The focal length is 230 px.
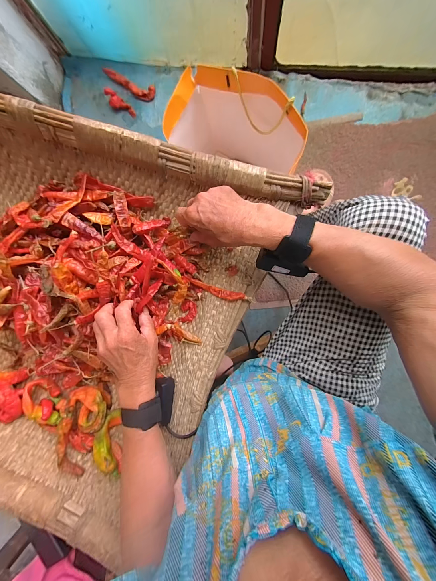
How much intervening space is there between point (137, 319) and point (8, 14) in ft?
2.89

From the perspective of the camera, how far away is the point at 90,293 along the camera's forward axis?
333mm

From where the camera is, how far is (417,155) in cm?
69.7

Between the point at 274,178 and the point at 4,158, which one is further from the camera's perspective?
the point at 4,158

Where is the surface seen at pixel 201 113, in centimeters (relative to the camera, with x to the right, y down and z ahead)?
(-3.9, -42.9, 54.8)

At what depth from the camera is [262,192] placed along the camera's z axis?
0.34m

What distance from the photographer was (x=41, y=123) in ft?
1.00

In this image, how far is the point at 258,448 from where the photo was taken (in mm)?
261

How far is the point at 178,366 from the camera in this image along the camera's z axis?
402 millimetres

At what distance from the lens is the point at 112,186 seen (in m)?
0.36

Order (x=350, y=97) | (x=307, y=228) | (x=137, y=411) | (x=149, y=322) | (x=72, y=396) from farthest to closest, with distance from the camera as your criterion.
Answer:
(x=350, y=97) → (x=72, y=396) → (x=149, y=322) → (x=137, y=411) → (x=307, y=228)

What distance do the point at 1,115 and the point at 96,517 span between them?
61.7 centimetres

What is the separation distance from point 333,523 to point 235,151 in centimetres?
81.2

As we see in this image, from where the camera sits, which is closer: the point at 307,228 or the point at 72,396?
the point at 307,228

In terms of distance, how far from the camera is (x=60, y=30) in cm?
66.9

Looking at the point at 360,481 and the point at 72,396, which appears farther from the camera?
the point at 72,396

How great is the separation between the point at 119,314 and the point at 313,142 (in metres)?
0.78

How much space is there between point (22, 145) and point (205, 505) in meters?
0.54

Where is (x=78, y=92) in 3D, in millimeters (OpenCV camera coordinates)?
(-477, -678, 774)

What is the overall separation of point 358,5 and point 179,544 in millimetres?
1073

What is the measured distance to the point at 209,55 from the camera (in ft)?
2.29

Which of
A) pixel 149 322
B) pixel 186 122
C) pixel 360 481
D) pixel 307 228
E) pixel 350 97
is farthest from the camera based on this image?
pixel 350 97

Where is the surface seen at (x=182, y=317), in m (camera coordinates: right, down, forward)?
(-0.063, 0.047, 0.403)
